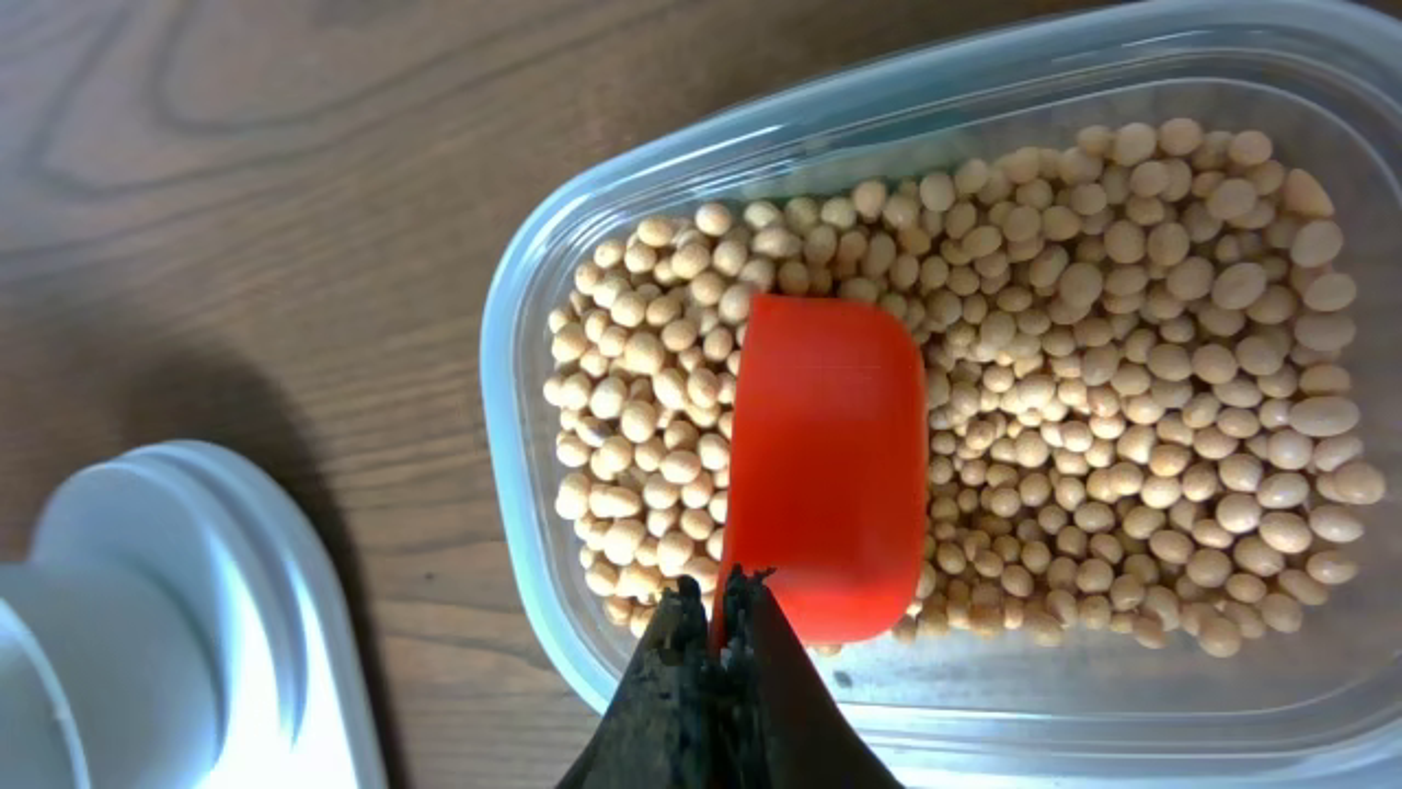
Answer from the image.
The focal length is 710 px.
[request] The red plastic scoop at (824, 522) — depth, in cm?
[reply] 10.9 cm
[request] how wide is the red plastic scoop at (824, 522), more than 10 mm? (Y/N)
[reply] Y
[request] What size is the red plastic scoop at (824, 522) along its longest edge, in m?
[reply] 0.056 m
